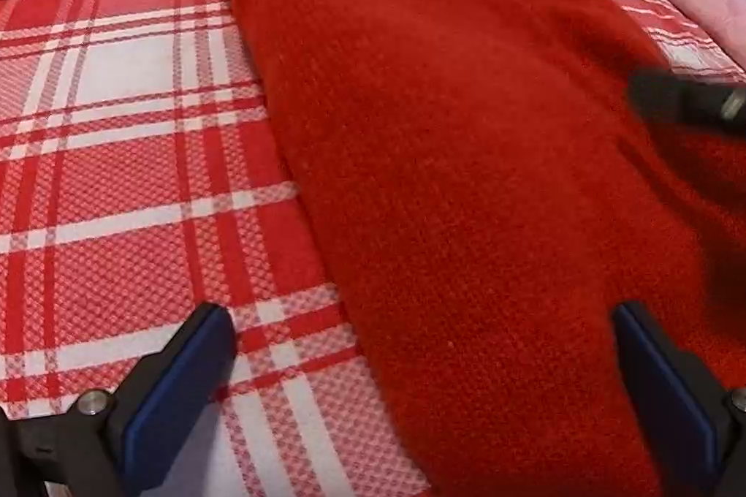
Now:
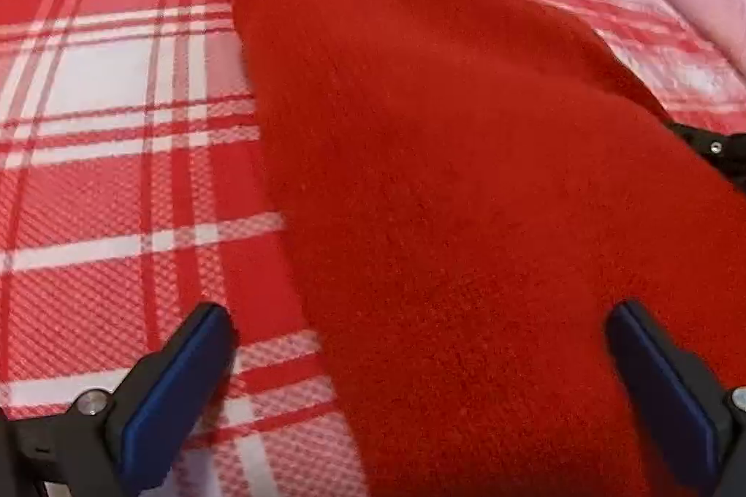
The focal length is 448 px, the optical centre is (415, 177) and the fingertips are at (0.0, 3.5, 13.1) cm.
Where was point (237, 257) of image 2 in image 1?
[273, 219]
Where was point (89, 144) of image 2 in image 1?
[122, 127]
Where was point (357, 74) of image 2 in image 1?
[364, 61]
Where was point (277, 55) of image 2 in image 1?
[284, 45]
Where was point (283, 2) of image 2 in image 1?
out of view
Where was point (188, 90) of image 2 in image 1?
[212, 76]
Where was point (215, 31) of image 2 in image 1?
[232, 25]
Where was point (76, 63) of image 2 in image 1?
[101, 58]
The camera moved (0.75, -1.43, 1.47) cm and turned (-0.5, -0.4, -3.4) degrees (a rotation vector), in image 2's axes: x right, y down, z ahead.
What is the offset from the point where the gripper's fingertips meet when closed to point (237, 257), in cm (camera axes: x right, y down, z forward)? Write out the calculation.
In image 1: (273, 219)
Lens distortion: too large to triangulate
Depth ≈ 12.3 cm
Right of the camera ≈ -5.2 cm
Down from the camera ≈ 2.4 cm
Offset = (right, down, depth) - fingertips = (-5.2, 2.4, 12.3) - (0.0, 3.5, 13.1) = (-5.2, -1.1, -0.8) cm
Between the fingers? no
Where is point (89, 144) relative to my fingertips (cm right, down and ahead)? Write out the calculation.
In image 1: (122, 127)
Lens distortion: too large to triangulate
Depth ≈ 12.5 cm
Right of the camera ≈ -11.3 cm
Down from the camera ≈ -1.1 cm
Offset = (right, down, depth) - fingertips = (-11.3, -1.1, 12.5) - (0.0, 3.5, 13.1) = (-11.3, -4.6, -0.6) cm
Between the fingers? no
